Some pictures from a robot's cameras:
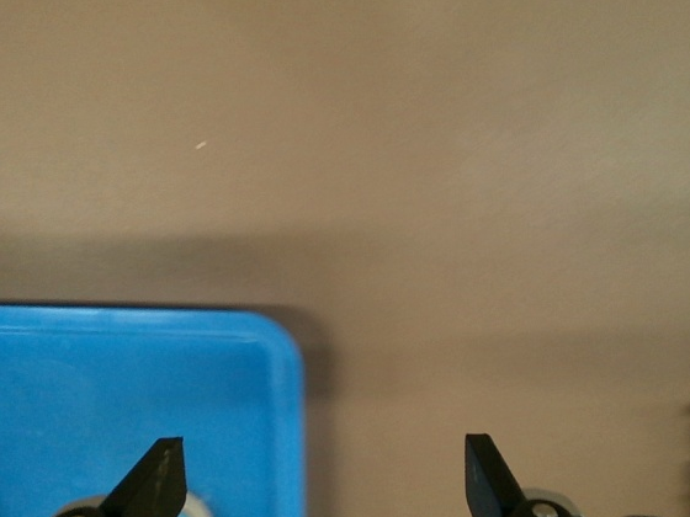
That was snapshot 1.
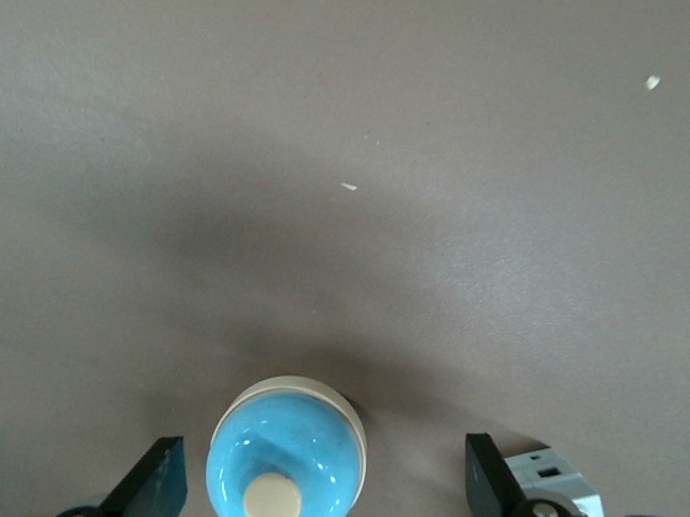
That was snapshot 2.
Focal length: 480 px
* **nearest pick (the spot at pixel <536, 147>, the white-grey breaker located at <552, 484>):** the white-grey breaker located at <552, 484>
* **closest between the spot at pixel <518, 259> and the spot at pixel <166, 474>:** the spot at pixel <166, 474>
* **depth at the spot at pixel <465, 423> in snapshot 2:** 195 millimeters
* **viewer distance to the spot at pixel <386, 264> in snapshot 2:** 195 millimeters
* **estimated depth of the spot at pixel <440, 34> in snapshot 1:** 286 millimeters
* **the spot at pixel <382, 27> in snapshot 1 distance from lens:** 289 millimeters
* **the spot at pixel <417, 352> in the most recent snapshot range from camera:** 195 millimeters
